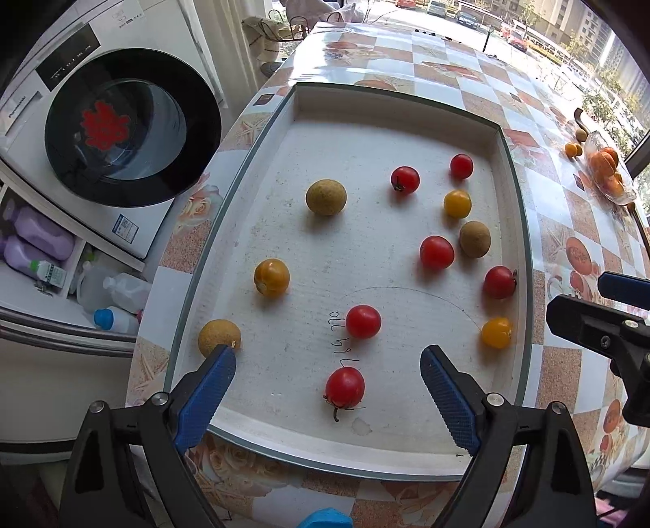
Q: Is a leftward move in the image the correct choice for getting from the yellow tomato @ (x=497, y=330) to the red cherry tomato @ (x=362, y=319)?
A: yes
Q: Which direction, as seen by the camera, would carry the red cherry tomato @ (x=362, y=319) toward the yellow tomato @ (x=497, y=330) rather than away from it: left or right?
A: right
